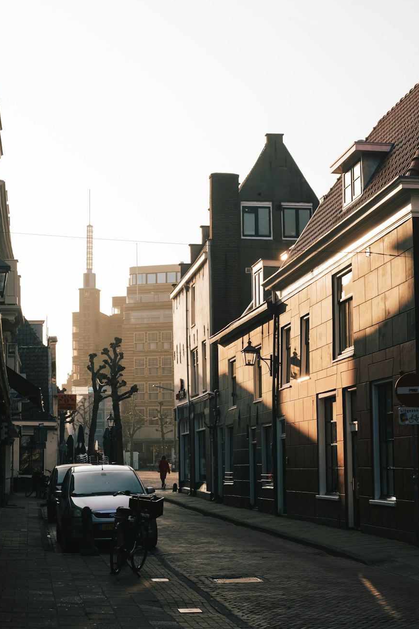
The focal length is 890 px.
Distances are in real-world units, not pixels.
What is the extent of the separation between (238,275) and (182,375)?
8643mm

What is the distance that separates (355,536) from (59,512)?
20.1 ft

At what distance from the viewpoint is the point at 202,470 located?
40.4 metres

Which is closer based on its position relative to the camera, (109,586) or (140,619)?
(140,619)

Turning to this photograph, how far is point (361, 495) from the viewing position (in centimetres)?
1920

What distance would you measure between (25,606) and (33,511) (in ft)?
69.2

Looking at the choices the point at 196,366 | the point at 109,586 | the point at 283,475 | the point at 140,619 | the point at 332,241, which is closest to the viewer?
the point at 140,619

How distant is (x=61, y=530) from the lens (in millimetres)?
17813

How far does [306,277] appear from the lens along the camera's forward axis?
23.9 metres

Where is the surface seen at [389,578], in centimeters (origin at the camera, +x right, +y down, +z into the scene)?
(261, 382, 1292)

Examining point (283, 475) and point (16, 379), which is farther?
point (283, 475)

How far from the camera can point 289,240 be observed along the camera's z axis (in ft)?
139

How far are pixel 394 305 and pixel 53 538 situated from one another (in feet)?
30.1

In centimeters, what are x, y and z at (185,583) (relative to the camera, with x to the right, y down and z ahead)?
(-32, 366, 1209)

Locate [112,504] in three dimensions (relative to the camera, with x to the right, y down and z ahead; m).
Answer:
(-1.86, 3.66, 17.14)

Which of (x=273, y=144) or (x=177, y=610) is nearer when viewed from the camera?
(x=177, y=610)

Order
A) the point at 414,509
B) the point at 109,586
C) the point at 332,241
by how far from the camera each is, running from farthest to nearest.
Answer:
the point at 332,241 → the point at 414,509 → the point at 109,586

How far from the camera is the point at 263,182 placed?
42466 millimetres

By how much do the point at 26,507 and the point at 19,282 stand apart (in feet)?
29.7

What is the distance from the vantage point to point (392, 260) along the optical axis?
17811mm

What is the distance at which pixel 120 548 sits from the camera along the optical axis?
13024mm

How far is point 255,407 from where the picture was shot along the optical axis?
97.6 feet

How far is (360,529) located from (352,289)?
533 cm
